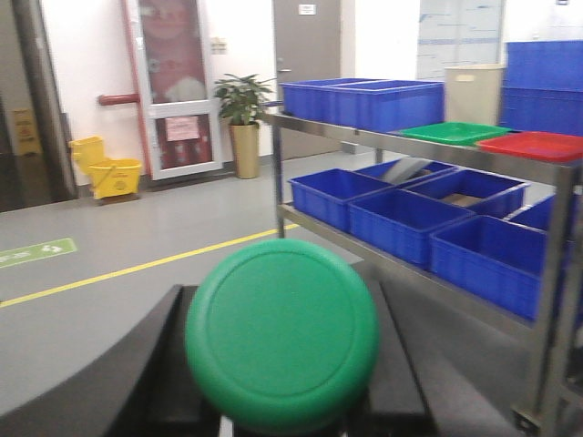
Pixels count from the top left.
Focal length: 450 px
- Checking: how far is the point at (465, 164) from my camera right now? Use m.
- Around 1.338 meters.
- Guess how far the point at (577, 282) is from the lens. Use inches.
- About 45.3 inches.
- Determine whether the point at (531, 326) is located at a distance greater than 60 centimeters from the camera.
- yes
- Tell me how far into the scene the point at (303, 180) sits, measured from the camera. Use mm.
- Looks like 2378 millimeters.
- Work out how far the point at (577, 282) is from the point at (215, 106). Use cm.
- The distance is about 352.4 centimeters.
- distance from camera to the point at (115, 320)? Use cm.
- The point at (115, 320) sits about 214.0 centimeters away.
